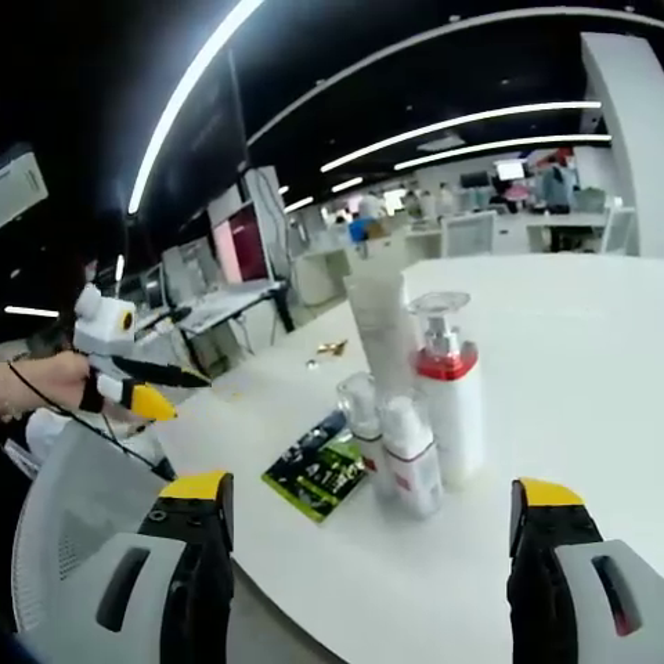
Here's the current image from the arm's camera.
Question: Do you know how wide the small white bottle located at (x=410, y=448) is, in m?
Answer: approx. 0.034 metres

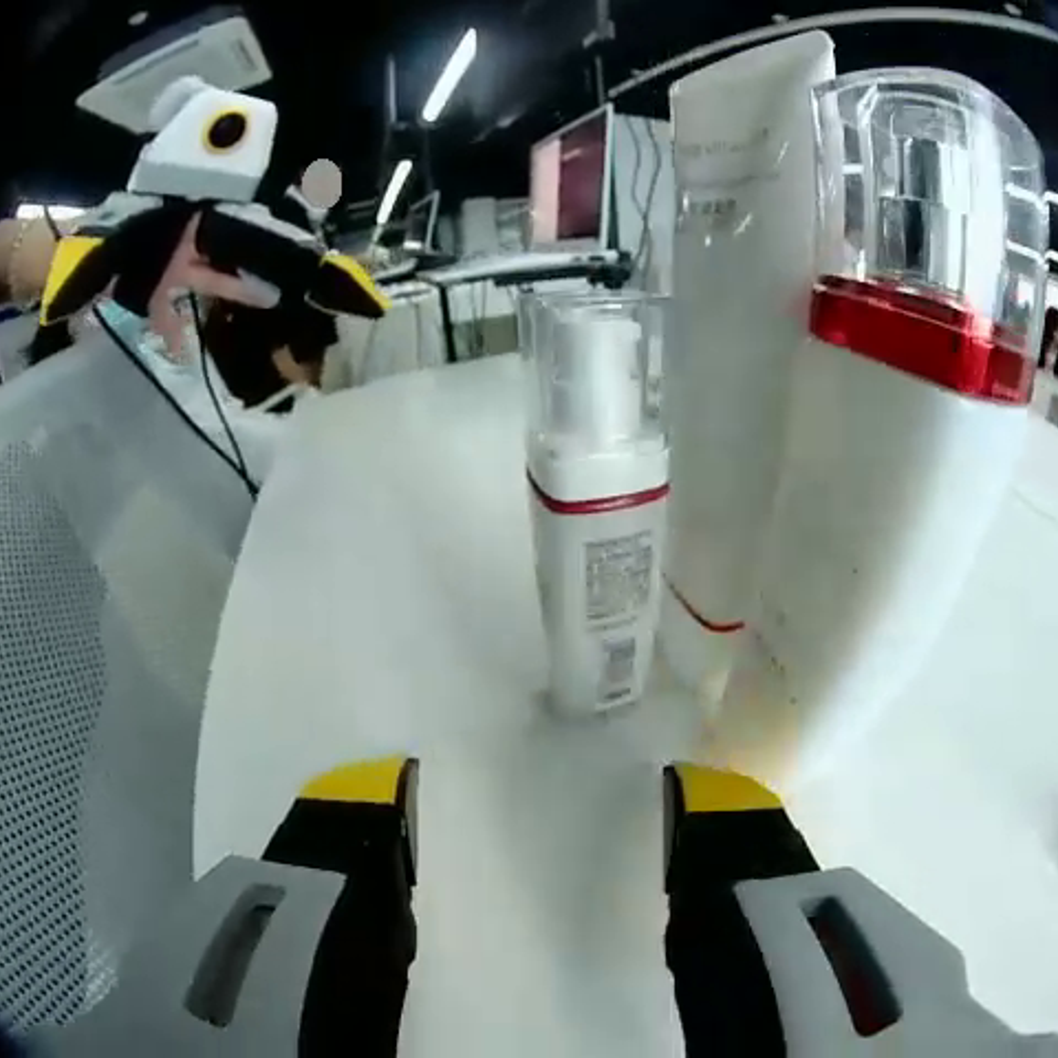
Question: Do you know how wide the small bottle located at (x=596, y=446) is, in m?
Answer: approx. 0.030 metres

